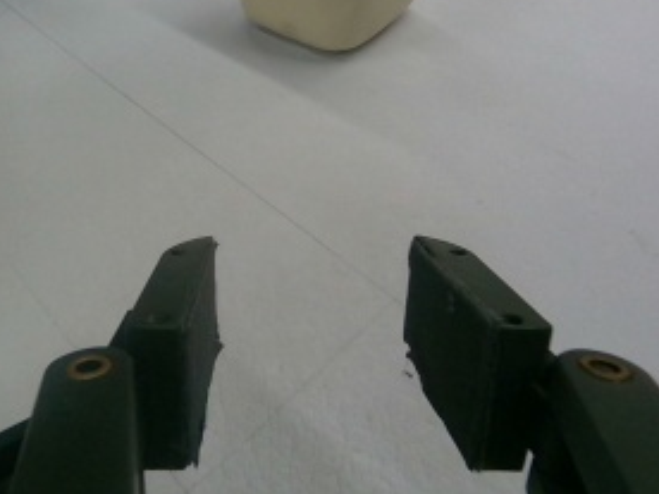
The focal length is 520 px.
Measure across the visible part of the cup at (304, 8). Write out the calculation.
Real size ≈ 8.8 cm
Opposite edges: (244, 8), (407, 8)
Size in pixels = 407 - 244 = 163 px
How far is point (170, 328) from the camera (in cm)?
7.4
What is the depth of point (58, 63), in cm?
28.7
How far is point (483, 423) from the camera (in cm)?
7.6
